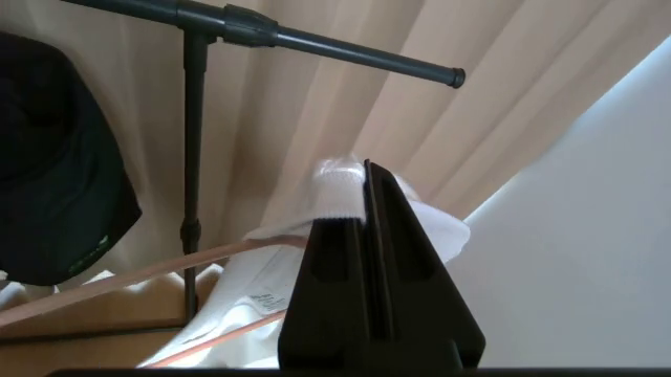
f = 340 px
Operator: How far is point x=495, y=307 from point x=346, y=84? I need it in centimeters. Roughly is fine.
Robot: 91 cm
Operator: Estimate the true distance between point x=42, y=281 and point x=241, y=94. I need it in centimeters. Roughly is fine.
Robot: 50 cm
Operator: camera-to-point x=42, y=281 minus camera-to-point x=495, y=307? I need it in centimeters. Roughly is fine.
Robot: -52 cm
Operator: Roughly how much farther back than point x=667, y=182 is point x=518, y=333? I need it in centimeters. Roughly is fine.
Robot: 29 cm
